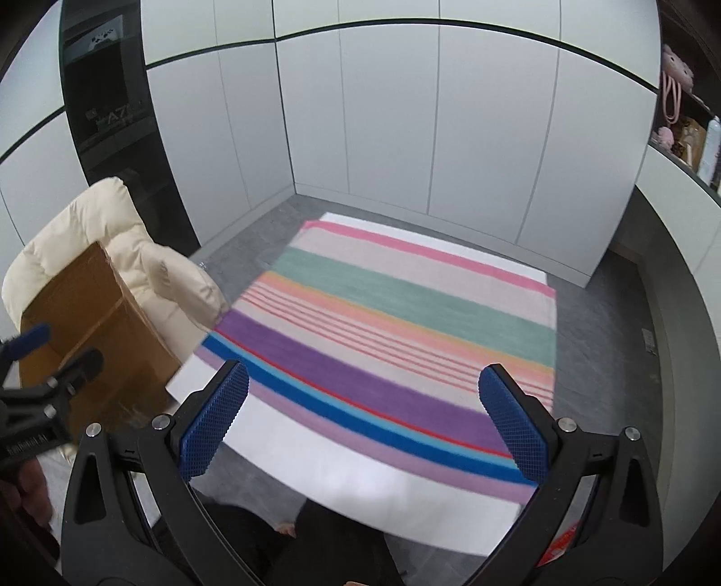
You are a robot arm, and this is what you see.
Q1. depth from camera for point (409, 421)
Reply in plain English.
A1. Around 12.8 inches.

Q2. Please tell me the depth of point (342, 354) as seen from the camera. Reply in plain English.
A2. Roughly 15.8 inches.

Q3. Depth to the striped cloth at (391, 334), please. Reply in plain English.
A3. 16.7 inches from the camera.

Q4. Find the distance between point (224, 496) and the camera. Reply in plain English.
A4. I'd estimate 21.8 inches.

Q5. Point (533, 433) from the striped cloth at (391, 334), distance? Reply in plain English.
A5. Best guess: 14.4 inches.

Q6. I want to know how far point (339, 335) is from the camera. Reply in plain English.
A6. 16.8 inches or so.

